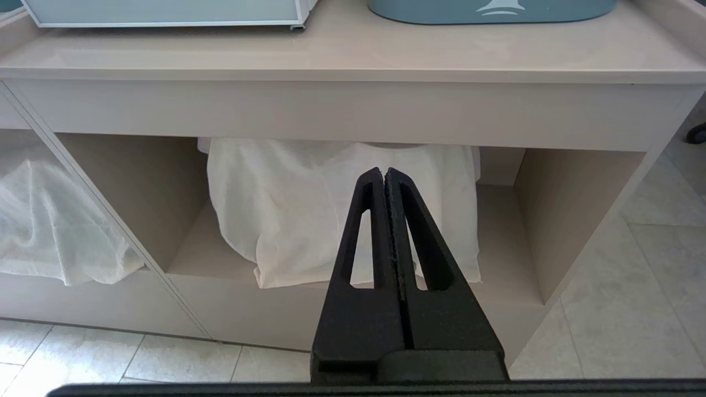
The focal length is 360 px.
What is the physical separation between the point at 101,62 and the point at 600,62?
0.571 m

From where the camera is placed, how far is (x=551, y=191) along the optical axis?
70.6cm

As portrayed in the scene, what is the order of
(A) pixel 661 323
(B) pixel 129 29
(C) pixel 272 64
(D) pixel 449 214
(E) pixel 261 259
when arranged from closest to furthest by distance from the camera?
(C) pixel 272 64
(B) pixel 129 29
(D) pixel 449 214
(E) pixel 261 259
(A) pixel 661 323

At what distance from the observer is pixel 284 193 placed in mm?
692

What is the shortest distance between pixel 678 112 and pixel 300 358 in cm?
101.1

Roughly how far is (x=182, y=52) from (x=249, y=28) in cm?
9.3

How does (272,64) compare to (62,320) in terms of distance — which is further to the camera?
(62,320)

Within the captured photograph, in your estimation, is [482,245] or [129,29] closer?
[129,29]

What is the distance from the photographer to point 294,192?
0.687 meters

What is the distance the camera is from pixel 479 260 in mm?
789

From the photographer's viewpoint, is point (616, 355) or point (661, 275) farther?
point (661, 275)

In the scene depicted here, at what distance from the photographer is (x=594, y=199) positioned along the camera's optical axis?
545 millimetres

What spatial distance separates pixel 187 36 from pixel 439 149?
0.406 m

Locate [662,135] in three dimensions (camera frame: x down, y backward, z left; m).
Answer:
(-0.070, -0.410, -0.355)

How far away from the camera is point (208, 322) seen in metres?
0.983

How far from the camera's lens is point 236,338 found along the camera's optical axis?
104.4 cm

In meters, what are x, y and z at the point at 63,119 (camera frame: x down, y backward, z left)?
(-0.110, -0.512, 0.418)

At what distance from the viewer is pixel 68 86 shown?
0.461 metres

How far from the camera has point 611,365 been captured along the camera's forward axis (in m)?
0.988

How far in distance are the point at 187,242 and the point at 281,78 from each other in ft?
2.019

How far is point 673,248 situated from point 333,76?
4.697 ft

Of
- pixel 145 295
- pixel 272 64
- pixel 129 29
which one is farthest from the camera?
pixel 145 295

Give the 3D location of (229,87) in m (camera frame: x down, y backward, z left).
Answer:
(-0.130, -0.429, 0.150)
